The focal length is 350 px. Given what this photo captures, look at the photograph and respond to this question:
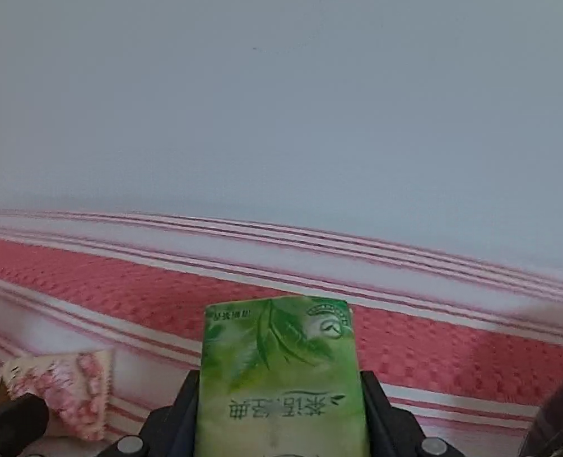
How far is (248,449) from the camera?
0.074 metres

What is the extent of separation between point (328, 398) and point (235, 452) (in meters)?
0.029

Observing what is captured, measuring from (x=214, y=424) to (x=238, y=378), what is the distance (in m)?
0.015

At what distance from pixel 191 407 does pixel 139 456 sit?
0.023 meters

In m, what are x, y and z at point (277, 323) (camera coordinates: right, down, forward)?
(-0.001, 0.029, 0.103)

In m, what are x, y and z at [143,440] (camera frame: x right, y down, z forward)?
(-0.034, 0.050, 0.066)

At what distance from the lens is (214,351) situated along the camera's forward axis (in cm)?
9.7

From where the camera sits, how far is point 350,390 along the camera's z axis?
0.085m

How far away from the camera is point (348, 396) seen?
3.26 inches

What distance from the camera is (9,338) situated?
201mm

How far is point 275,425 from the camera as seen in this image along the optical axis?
78 millimetres

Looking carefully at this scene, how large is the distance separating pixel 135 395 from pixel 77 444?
0.051 meters

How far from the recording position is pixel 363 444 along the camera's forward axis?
74 mm

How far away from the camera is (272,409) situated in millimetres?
81

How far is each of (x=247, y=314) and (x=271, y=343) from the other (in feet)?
0.048

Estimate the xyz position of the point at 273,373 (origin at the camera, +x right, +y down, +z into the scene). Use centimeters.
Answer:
(-0.2, 4.0, 8.9)

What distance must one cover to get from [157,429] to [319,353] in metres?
0.050

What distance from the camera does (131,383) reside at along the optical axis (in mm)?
177
